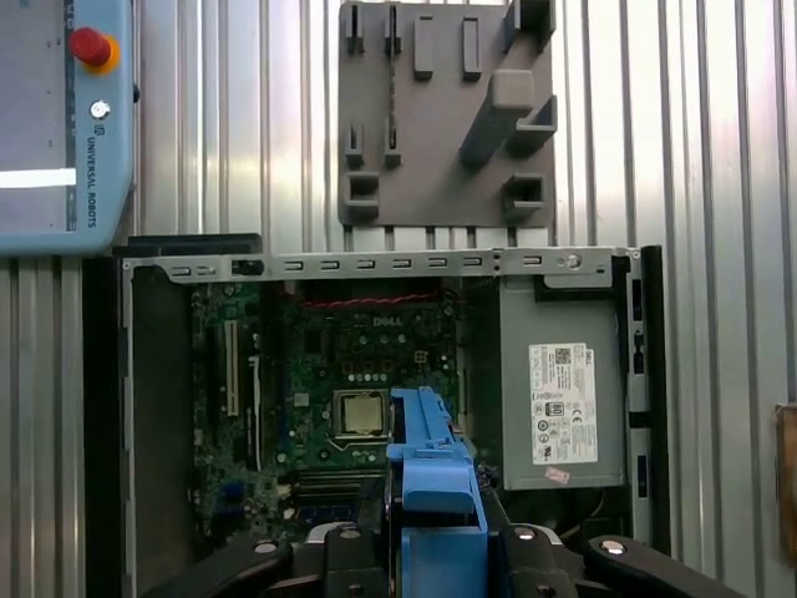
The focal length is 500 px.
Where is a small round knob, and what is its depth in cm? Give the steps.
Location: (90, 46)
Edges: (83, 61), (98, 31)
Size in pixels = sqrt((98 - 83)^2 + (61 - 31)^2) = 34 px
Actual size: about 2.8 cm
Distance from the camera = focal length * actual size / size in pixels = 500 * 2.8 / 34 = 41.2 cm
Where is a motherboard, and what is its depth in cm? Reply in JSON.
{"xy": [297, 370], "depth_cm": 45.5}
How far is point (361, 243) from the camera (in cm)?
47.1
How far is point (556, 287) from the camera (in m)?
0.309
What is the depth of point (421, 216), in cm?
47.1
